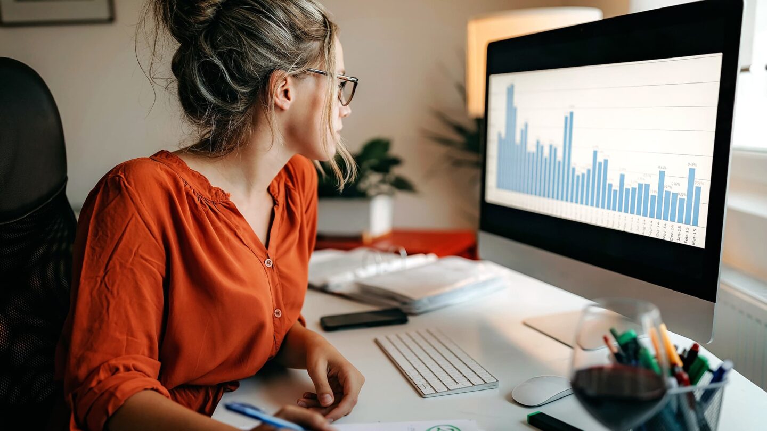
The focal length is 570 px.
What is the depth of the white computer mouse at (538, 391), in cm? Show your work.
Edge pixels: (512, 399), (569, 380)
Actual size parallel to the image plane ≈ 8.3 cm
Size in the image = √((569 - 512)² + (399 - 380)²) = 60 px
Depth = focal length · actual size / size in the image = 570 · 8.3 / 60 = 78.8 cm
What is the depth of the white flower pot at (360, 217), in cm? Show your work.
Edge pixels: (317, 220), (393, 215)
Actual size parallel to the image plane ≈ 27.6 cm
Size in the image = √((393 - 317)² + (220 - 215)²) = 76 px
Depth = focal length · actual size / size in the image = 570 · 27.6 / 76 = 207.0 cm
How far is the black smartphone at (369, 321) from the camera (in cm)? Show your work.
Edge pixels: (319, 324), (407, 315)
Actual size parallel to the image plane ≈ 17.0 cm
Size in the image = √((407 - 319)² + (324 - 315)²) = 88 px
Depth = focal length · actual size / size in the image = 570 · 17.0 / 88 = 110.1 cm
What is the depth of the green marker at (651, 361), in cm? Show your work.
Edge pixels: (642, 347), (658, 373)
Actual size parallel to the image plane ≈ 2.8 cm
Size in the image = √((658 - 642)² + (373 - 347)²) = 31 px
Depth = focal length · actual size / size in the image = 570 · 2.8 / 31 = 51.5 cm
